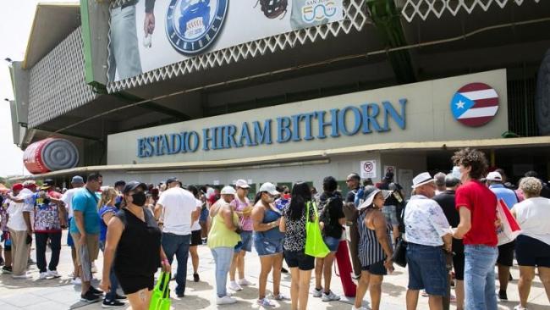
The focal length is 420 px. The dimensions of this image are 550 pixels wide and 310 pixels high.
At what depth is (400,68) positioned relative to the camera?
49.2 feet

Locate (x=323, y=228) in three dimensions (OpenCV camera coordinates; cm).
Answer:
(69, 103, 589)

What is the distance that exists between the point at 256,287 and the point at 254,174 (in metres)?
9.21

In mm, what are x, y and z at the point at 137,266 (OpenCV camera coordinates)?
(-1284, 1039, 3908)

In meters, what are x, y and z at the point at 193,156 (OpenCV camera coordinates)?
(-3.55, 0.06, 18.20)

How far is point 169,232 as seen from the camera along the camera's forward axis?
250 inches

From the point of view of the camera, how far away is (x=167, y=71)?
58.0 feet

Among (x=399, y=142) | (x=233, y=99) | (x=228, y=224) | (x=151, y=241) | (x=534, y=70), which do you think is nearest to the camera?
(x=151, y=241)

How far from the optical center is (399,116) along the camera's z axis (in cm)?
1283

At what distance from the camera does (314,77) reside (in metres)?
19.1

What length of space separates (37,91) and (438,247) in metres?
29.5

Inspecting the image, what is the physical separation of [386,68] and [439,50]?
215 centimetres

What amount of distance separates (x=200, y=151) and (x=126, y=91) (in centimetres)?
532

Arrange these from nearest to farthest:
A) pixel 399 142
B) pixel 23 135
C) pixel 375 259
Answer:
1. pixel 375 259
2. pixel 399 142
3. pixel 23 135

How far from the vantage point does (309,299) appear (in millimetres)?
6211

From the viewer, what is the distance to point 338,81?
60.6 ft

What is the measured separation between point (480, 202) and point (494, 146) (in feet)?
25.1

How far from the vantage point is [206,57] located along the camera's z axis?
1636 centimetres

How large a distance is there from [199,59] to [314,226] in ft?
42.2

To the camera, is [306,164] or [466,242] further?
[306,164]

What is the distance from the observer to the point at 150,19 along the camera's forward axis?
1841 cm

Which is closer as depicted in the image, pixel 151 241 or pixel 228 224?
pixel 151 241

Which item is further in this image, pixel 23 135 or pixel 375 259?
pixel 23 135
